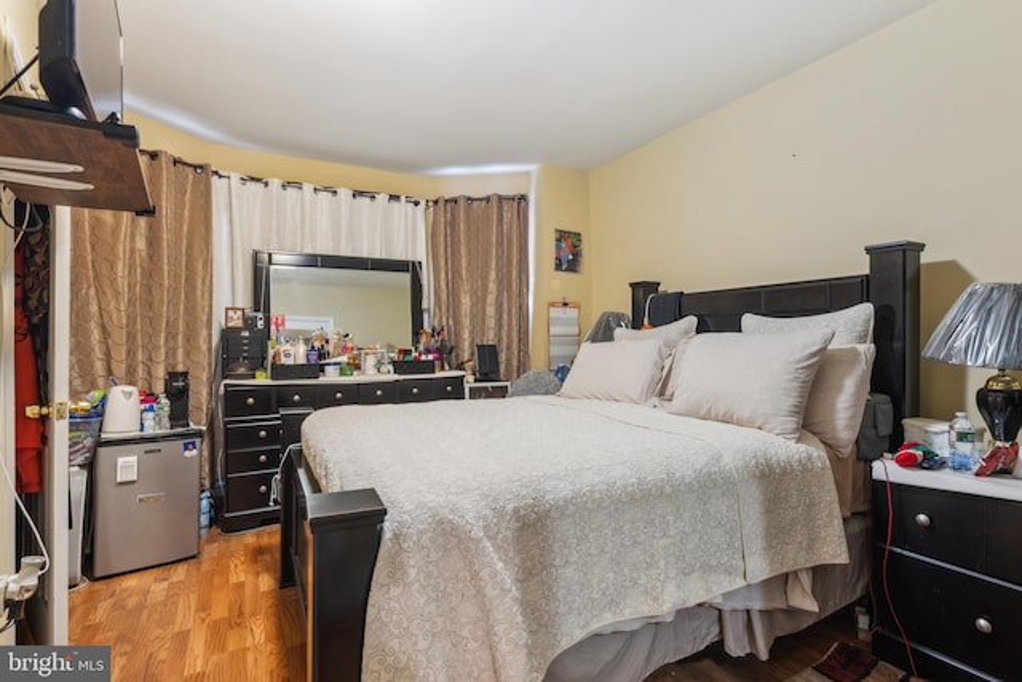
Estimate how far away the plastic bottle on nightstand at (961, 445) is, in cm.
163.9
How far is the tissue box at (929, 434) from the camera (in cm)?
178.0
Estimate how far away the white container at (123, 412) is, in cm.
246.7
